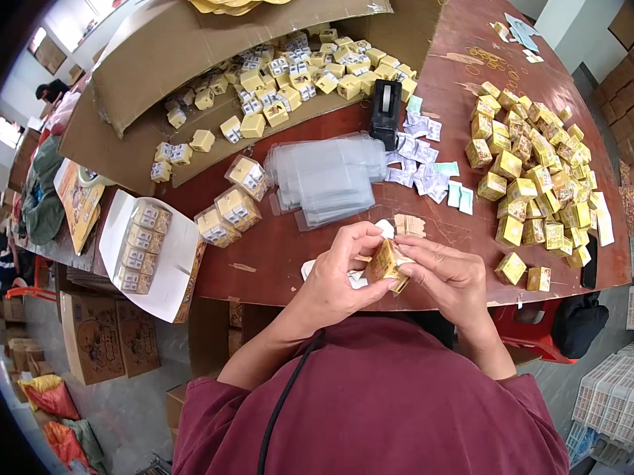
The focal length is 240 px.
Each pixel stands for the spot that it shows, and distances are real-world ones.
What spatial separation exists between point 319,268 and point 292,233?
0.198 meters

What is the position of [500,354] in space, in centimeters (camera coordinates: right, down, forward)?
(25.2, 16.6, 23.8)

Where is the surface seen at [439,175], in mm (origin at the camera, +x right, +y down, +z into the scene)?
(241, -125, 429)

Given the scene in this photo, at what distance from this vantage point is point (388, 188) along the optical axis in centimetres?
45.0

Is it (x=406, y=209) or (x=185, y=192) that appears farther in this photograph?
(x=185, y=192)

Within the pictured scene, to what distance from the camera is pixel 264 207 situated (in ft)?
1.546

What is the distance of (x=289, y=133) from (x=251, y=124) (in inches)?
3.35

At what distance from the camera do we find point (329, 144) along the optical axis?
0.418 meters

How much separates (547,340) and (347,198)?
0.805 meters

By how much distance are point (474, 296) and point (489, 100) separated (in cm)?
51.3

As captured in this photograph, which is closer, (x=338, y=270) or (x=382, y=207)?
(x=338, y=270)

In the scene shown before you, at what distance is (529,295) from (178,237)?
2.538 feet

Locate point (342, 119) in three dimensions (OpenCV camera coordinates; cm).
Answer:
(5.1, -26.6, 49.7)

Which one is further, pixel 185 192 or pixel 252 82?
pixel 185 192

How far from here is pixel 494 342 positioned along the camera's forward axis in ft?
0.765

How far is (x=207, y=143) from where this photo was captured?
489mm

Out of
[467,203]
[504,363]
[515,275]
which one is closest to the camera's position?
[504,363]

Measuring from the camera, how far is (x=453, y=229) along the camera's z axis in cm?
41.3

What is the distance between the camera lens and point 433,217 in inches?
16.71

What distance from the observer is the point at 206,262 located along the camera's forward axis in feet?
1.537

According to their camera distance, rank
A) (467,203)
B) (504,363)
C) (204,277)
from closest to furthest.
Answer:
(504,363) → (467,203) → (204,277)

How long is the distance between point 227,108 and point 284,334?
0.549 metres

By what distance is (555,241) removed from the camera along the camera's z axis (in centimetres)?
31.3
